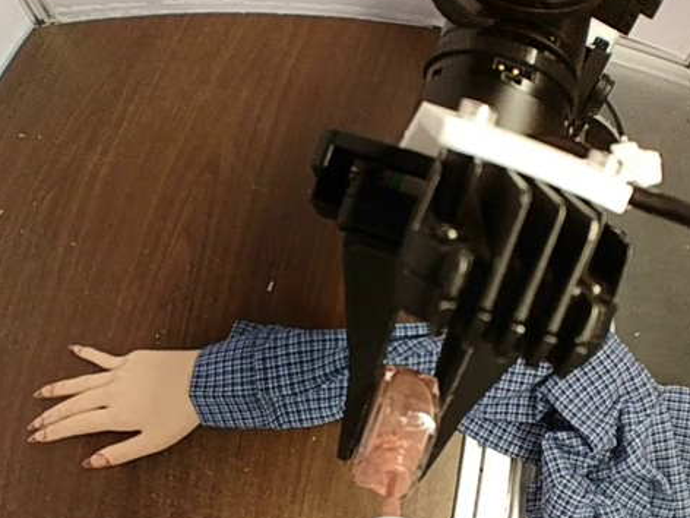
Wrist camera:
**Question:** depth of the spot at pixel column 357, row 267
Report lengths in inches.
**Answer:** Depth: 5.8 inches.

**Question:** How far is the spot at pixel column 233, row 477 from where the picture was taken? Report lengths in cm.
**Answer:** Approximately 36.5 centimetres.

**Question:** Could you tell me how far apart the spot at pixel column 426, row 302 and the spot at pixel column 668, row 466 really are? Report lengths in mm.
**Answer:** approx 352 millimetres

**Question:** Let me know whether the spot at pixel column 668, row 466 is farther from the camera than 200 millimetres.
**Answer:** Yes

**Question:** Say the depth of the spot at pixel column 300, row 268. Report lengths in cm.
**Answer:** Approximately 43.8 centimetres.

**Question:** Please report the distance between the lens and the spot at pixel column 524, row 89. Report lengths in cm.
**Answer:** It's about 15.0 centimetres away.

